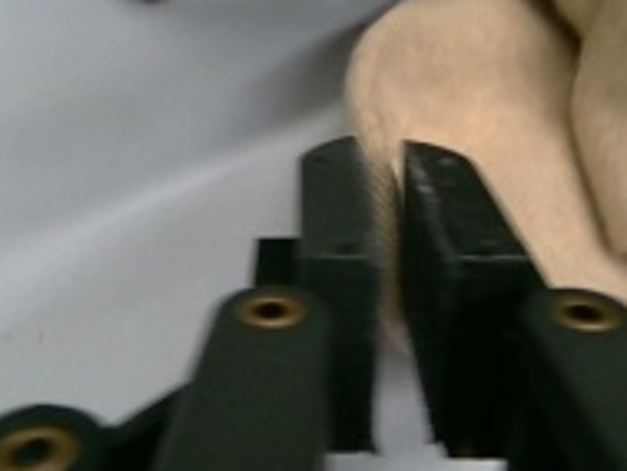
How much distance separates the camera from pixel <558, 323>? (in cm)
7.0 centimetres.

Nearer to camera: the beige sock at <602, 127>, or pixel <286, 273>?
Pixel <286, 273>.

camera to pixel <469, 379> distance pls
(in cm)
8.0 centimetres.

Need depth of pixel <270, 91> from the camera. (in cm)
14.4 centimetres.

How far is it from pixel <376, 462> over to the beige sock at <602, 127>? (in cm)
8.4 centimetres.

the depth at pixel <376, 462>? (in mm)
110 millimetres.

